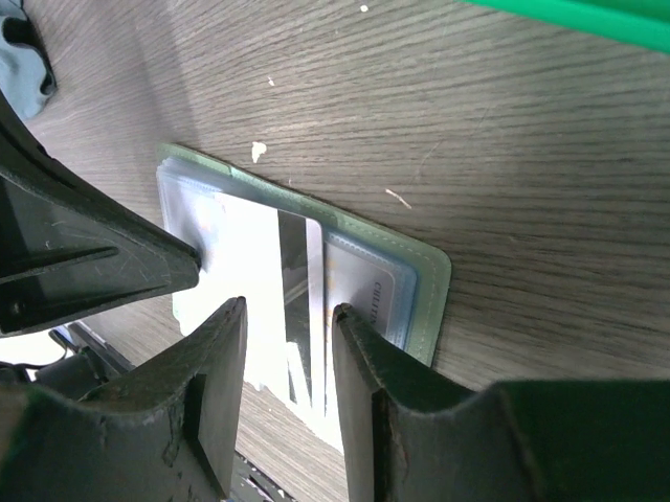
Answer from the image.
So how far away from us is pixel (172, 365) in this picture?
87 millimetres, roughly.
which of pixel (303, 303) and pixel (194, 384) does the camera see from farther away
I think pixel (303, 303).
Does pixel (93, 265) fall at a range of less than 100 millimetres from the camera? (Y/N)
N.
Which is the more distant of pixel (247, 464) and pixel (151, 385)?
Pixel (247, 464) is more distant.
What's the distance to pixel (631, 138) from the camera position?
About 89 millimetres.
